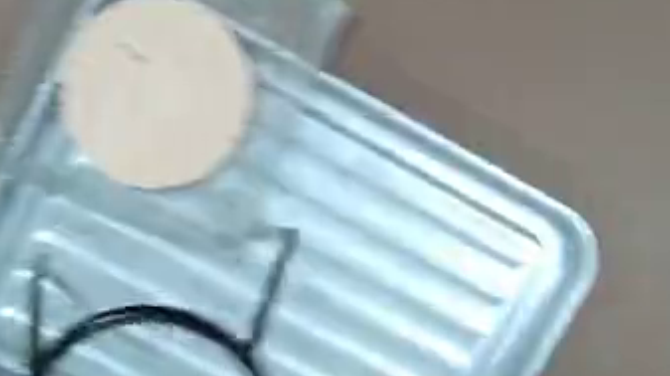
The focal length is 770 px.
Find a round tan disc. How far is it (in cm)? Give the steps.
Position in the image: (152, 88)
Edge pixels: (60, 92), (253, 92)
Size in pixels = 253 - 60 = 193 px
Actual size ≈ 8.4 cm
Depth = focal length × actual size / size in pixels = 770 × 8.4 / 193 = 33.5 cm
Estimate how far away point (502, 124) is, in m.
0.352
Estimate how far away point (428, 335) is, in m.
0.360
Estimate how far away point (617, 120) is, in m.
0.353
